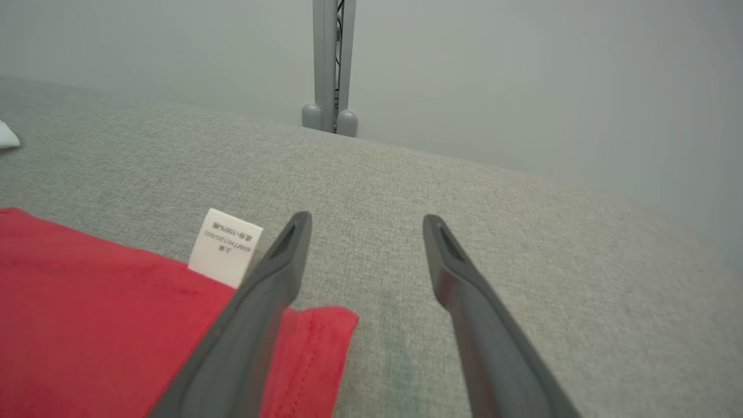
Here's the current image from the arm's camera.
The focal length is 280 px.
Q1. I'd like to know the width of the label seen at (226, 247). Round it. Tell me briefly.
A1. The label seen at (226, 247) has a width of 0.03 m.

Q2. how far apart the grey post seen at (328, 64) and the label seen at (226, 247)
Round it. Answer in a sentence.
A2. Measured point to point, the grey post seen at (328, 64) and the label seen at (226, 247) are 0.46 m apart.

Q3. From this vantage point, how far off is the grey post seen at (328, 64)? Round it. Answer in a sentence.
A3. The z-distance from the camera to the grey post seen at (328, 64) is 0.50 m.

